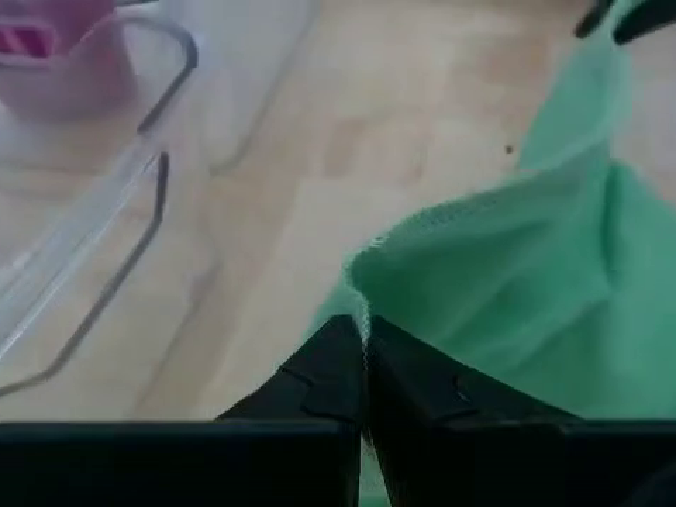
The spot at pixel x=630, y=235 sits 0.163 m from the camera.
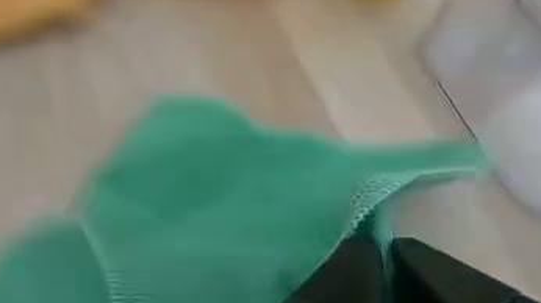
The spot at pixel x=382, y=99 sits 0.242 m from the camera.
